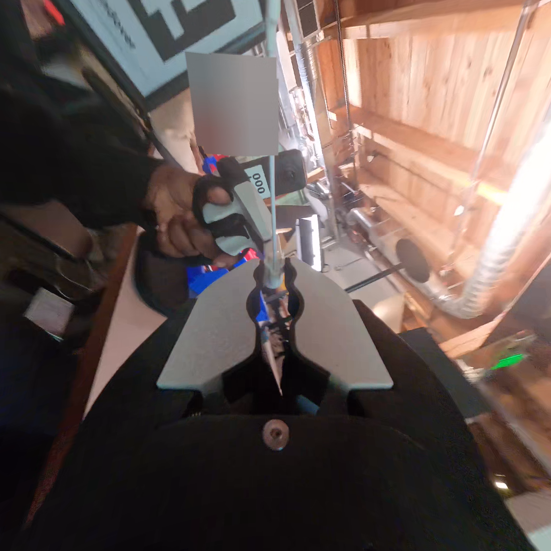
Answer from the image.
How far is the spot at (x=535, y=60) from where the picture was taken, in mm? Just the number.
1857

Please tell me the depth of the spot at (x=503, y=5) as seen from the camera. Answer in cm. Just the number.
165.1

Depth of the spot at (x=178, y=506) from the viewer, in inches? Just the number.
1.6

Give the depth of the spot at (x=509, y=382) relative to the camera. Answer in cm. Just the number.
386.1

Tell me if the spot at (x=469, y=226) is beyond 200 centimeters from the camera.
Yes

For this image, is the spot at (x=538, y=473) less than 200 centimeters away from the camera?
No

